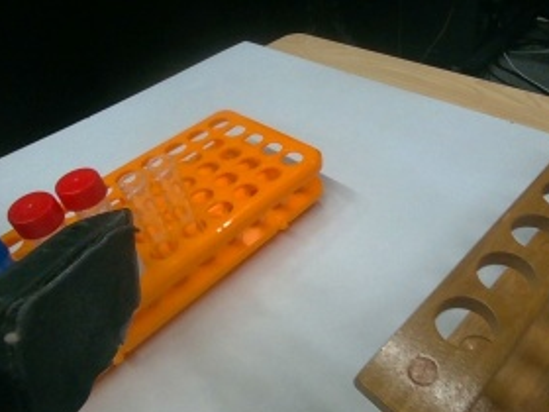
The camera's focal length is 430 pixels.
- Depth ordering question: the spot at pixel (65, 301) in front of the wooden rack at (522, 252) relative to the camera?
a: No
b: Yes
- b
- Can you tell how far the spot at pixel (155, 26) is from the camera?
a: 116.3 cm
b: 58.5 cm
c: 231.4 cm
d: 29.4 cm
- a
- I'd like the distance from the camera to the spot at pixel (387, 379).
a: 14.7 cm
b: 6.8 cm
- a
- depth of the spot at pixel (316, 103)
a: 46.3 cm
b: 21.4 cm
c: 100.6 cm
d: 218.2 cm
- a
